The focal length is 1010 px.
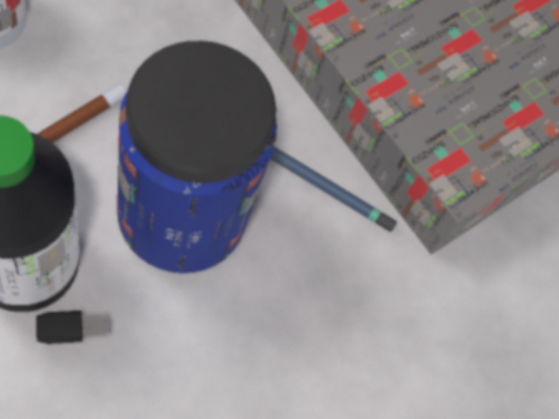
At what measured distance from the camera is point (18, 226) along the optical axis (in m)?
0.469

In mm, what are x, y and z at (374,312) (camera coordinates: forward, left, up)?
(605, -57, -61)

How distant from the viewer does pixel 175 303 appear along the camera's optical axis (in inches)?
23.13

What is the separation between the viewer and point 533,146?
0.602 m

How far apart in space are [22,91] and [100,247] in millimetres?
114

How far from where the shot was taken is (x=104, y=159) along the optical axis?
615mm

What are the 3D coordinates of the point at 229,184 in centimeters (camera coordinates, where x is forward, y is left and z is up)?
(48.5, 2.4, 1.2)

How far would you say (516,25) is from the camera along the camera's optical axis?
634mm

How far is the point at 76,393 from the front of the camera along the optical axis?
1.833 feet

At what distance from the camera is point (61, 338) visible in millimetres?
557

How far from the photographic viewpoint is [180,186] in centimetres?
48.0
